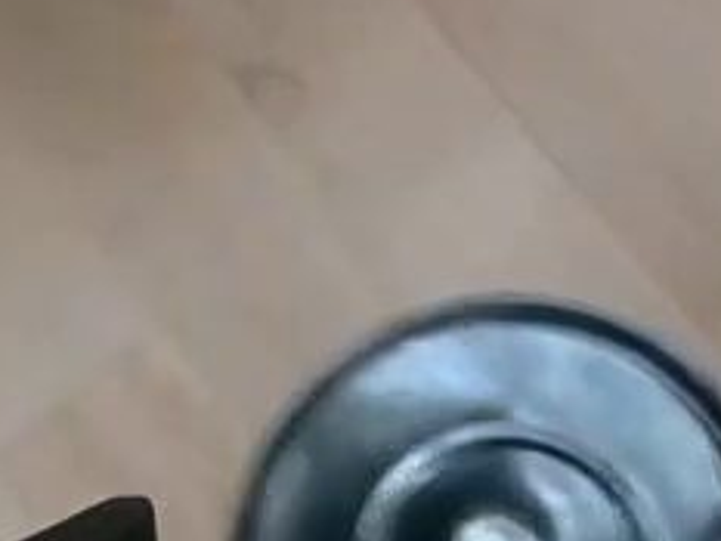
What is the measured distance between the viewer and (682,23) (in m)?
0.24

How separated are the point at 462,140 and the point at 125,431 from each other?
10.1cm

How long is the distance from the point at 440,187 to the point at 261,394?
6.2 cm

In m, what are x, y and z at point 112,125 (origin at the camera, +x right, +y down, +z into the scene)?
(-0.057, -0.033, 0.240)

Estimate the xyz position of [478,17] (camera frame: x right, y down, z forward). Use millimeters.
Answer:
(28, -59, 242)

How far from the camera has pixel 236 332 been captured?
22.7cm

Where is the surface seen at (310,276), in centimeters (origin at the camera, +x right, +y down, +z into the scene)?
(-1.1, 0.2, 22.9)

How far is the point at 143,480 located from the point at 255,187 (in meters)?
0.07

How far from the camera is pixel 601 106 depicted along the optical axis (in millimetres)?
235

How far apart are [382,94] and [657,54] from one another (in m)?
0.07

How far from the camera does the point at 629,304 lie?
0.731 ft

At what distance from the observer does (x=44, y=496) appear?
22.1cm

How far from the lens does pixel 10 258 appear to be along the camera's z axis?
0.23 m

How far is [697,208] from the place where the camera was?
8.96 inches

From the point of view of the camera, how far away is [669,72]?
0.773 ft

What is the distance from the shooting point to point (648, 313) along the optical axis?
0.22m

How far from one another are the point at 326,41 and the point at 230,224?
49 millimetres
